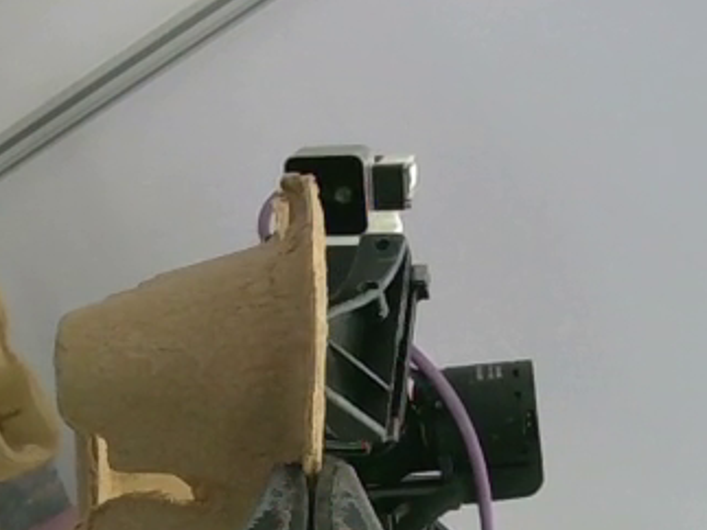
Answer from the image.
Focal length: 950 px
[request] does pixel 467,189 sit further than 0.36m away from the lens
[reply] yes
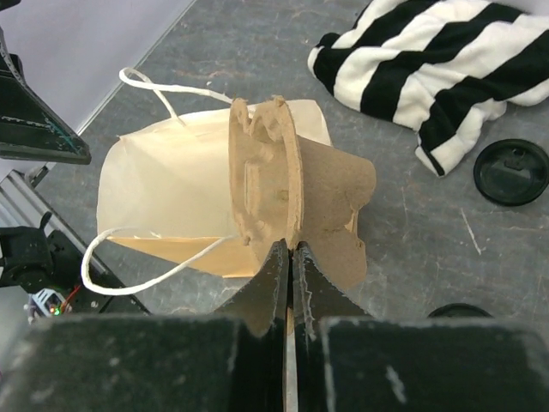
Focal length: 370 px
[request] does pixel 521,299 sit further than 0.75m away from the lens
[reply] no
